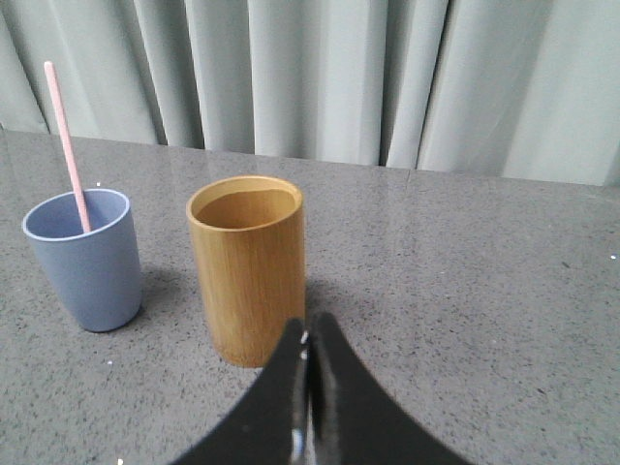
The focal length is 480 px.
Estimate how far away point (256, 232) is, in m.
0.31
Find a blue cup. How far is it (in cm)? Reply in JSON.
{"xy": [88, 257], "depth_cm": 35.4}
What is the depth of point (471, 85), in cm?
59.7
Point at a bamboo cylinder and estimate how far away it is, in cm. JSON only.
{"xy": [246, 266], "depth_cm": 31.7}
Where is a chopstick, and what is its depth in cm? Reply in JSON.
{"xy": [66, 144], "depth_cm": 39.3}
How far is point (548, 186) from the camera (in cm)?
61.8
